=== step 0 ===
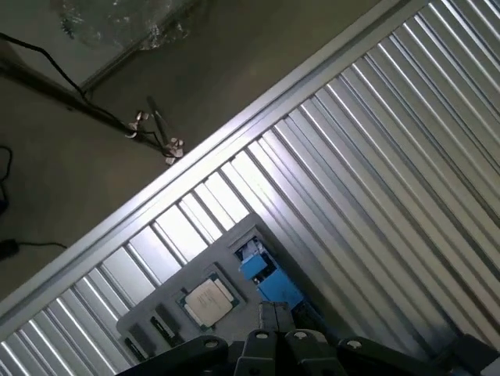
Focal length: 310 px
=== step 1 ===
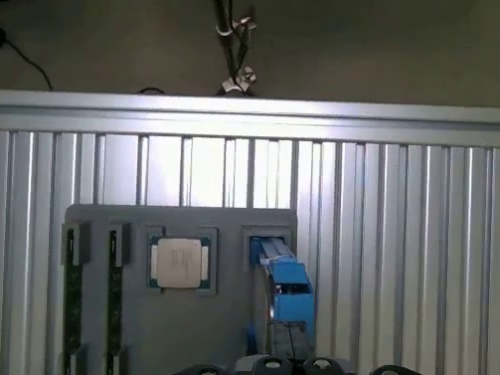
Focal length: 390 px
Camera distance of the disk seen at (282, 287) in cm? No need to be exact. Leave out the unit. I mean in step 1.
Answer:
20
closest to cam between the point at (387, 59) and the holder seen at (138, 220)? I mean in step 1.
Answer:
holder seen at (138, 220)
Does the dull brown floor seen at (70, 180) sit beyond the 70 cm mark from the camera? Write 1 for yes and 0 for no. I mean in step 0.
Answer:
1
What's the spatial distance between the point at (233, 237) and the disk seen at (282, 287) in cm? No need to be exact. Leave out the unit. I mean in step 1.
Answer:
15
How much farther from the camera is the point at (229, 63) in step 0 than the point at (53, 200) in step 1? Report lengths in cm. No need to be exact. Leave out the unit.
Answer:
85
